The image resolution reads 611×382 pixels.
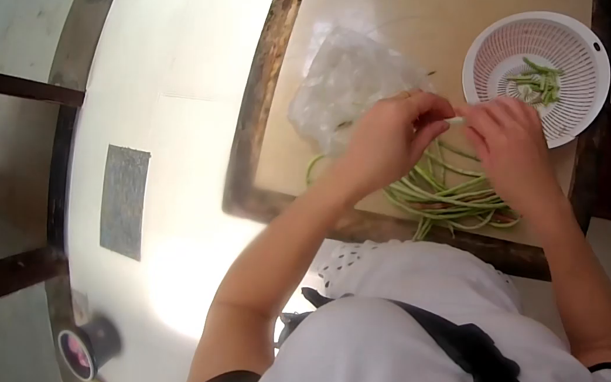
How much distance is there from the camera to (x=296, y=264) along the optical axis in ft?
1.104

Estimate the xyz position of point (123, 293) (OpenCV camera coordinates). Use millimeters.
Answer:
(-955, 476, 1605)

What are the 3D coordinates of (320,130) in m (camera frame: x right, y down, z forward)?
(0.021, -0.093, 0.554)

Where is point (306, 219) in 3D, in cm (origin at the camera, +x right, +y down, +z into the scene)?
(0.1, 2.6, 32.5)

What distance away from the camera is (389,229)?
0.641 metres

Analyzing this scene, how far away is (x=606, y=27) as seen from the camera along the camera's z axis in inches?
19.56

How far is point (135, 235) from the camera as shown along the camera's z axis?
5.157 ft

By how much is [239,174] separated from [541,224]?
1.832 feet

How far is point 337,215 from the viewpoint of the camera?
323 millimetres

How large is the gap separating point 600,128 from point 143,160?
5.475 ft

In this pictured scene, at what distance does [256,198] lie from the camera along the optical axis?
2.261 ft

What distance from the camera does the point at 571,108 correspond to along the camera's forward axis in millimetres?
495

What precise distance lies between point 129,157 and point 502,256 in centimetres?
158.2

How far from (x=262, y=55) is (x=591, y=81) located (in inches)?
24.74

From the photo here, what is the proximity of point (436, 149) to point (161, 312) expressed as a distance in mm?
1441

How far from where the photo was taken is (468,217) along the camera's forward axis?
588 millimetres

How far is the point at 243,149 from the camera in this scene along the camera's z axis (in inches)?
27.83
